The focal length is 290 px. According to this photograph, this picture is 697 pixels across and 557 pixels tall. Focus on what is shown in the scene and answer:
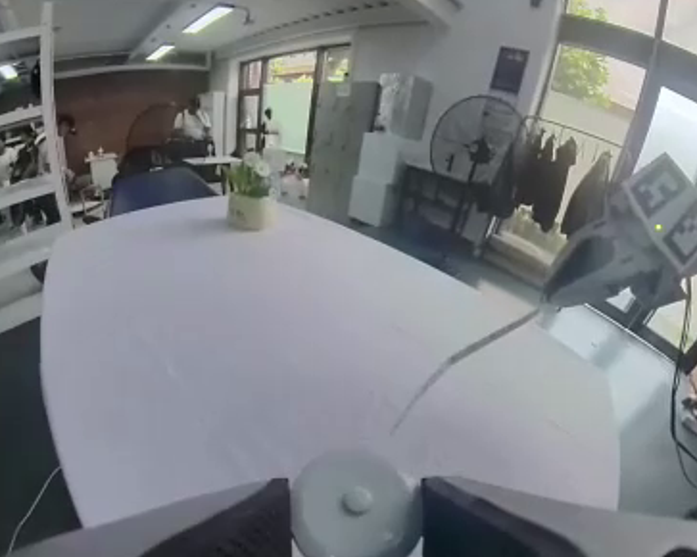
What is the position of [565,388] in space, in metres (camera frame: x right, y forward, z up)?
(0.333, 0.348, -0.155)

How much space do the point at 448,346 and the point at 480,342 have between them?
0.216 feet

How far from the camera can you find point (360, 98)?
11.072ft

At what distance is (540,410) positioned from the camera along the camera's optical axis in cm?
30.6

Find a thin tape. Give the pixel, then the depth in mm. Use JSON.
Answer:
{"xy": [463, 354], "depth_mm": 393}

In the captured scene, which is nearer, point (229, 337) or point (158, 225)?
point (229, 337)

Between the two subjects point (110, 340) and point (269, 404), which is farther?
point (110, 340)

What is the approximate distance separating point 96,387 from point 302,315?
0.28 m

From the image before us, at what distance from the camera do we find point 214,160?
394.6 cm

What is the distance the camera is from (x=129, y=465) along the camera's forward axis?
18.5 cm

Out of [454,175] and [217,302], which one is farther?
[454,175]

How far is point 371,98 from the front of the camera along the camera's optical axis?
10.790 feet

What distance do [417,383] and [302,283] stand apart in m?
0.28

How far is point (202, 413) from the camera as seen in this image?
0.25 meters

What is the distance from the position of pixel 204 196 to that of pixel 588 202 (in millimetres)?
2972

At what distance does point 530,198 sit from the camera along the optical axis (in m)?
2.61

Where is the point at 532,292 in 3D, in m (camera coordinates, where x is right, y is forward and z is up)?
(1.961, 2.749, -0.088)

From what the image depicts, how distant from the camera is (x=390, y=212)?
3.67 meters
